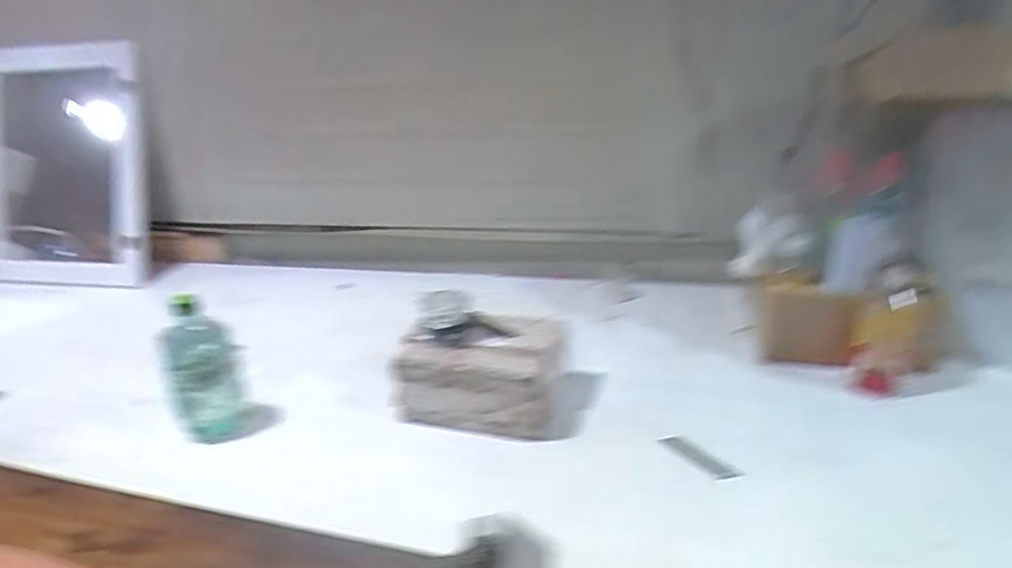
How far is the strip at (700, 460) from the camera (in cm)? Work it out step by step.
Opposite edges: (665, 436), (734, 478)
Actual size ≈ 10.1 cm
Apparent size = √((734 - 665)² + (478 - 436)²) = 81 px
Focal length ≈ 610 px
Distance = focal length · actual size / apparent size = 610 · 10.1 / 81 = 76.1 cm
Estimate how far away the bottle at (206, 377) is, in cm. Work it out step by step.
Opposite edges: (189, 292), (212, 443)
Actual size ≈ 21.5 cm
Apparent size = √((212 - 189)² + (443 - 292)²) = 153 px
Distance = focal length · actual size / apparent size = 610 · 21.5 / 153 = 85.7 cm
